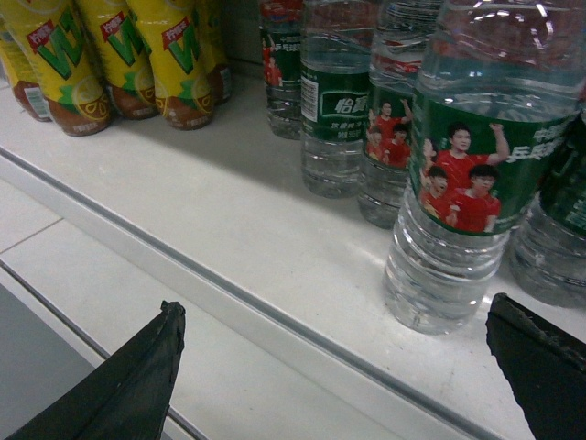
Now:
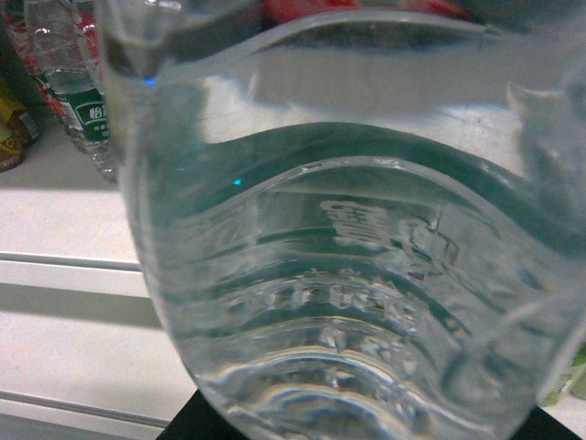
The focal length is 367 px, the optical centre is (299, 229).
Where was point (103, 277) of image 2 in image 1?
[292, 341]
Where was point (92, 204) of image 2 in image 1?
[285, 214]
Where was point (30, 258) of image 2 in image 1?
[204, 270]
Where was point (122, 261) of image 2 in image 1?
[328, 335]
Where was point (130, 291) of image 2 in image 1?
[321, 375]
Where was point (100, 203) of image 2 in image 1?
[295, 215]
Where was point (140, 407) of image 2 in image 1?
out of view
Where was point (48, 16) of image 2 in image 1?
out of view
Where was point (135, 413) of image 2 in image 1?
out of view
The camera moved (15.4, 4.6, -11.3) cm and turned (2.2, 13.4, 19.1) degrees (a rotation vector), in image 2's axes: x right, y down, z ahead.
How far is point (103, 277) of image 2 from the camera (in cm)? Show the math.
In image 1: (292, 341)
Lens distortion: small
Without the rotation = (292, 341) rotated by (-2.2, -13.4, -19.1) degrees = (247, 369)
Parallax in x = 247 - 103 = 144 px
Pixels from centre = 247 - 299 = -52 px
Depth = (focal length × move right - pixels from centre × move ahead) / parallax = (367 × 15.4 - (-52) × (-11.3)) / 144 = (5651.8 - 587.6) / 144 = 5064.2 / 144 = 35.2 cm
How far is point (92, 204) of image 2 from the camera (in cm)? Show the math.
In image 1: (285, 214)
Lens distortion: small
Without the rotation = (285, 214) rotated by (-2.2, -13.4, -19.1) degrees = (196, 248)
Parallax in x = 196 - 92 = 104 px
Pixels from centre = 196 - 299 = -103 px
Depth = (focal length × move right - pixels from centre × move ahead) / parallax = (367 × 15.4 - (-103) × (-11.3)) / 104 = (5651.8 - 1163.9) / 104 = 4487.9 / 104 = 43.2 cm
